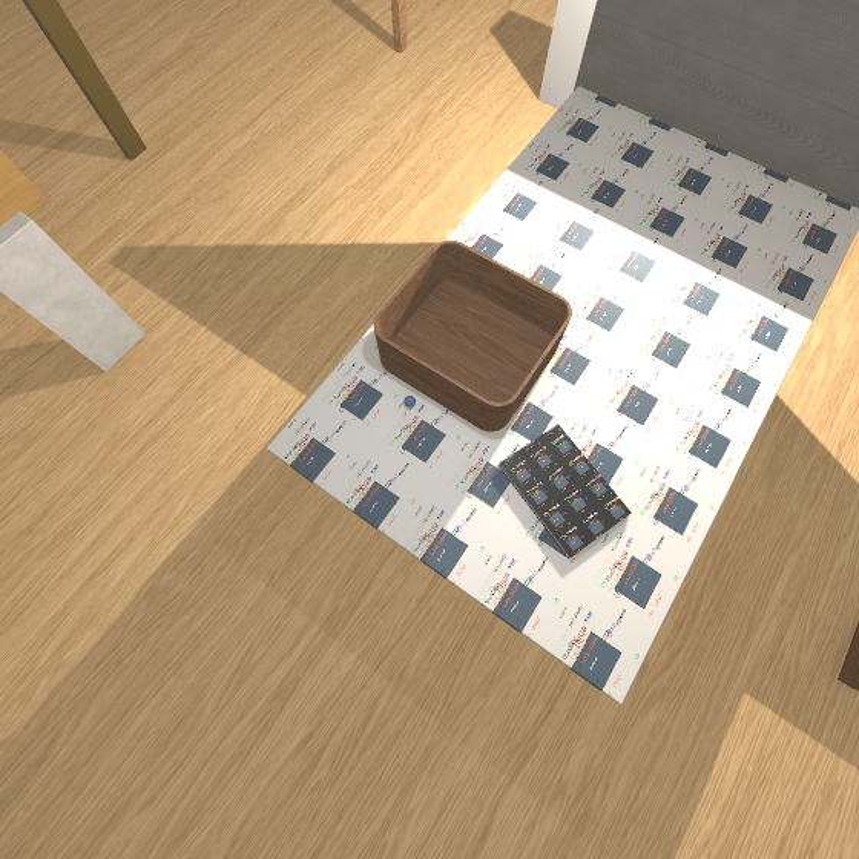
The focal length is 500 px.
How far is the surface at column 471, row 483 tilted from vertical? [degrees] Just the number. 90
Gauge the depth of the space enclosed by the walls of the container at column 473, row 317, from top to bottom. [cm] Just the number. 13.2
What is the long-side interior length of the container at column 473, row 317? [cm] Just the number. 32.5
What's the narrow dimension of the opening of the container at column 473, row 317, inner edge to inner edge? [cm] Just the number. 28.6
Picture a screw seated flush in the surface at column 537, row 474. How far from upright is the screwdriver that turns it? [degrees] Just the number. 0
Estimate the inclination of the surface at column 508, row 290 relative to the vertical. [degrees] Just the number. 0
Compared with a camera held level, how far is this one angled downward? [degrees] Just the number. 69
